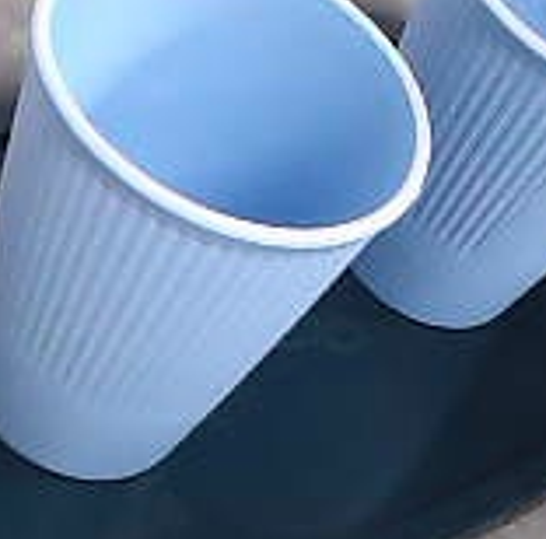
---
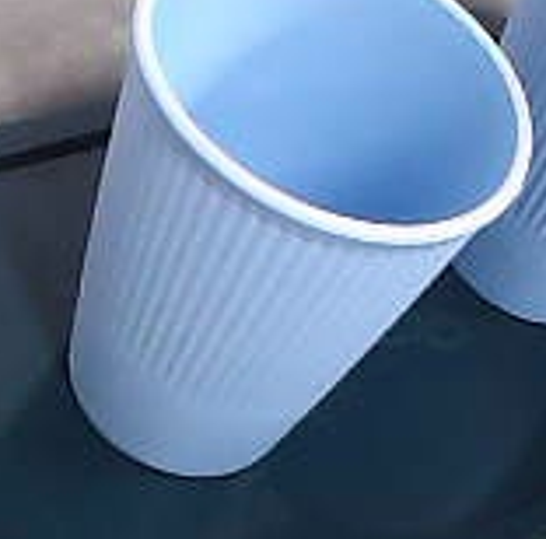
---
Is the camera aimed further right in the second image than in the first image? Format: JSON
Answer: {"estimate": "no"}
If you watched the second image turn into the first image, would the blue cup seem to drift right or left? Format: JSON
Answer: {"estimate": "left"}
